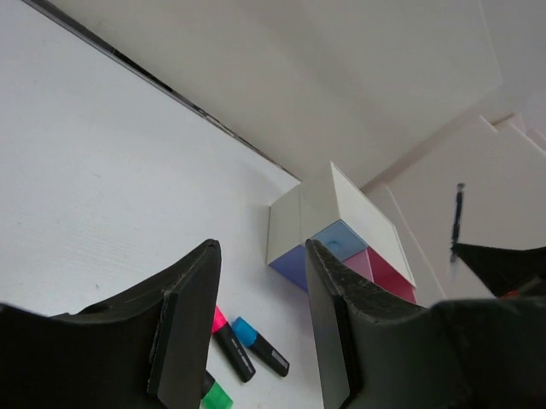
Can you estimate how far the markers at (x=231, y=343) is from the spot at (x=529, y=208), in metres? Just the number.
0.746
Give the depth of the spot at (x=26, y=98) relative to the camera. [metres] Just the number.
0.395
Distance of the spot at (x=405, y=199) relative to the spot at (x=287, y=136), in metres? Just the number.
0.409
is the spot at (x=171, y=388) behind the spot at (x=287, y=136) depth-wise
no
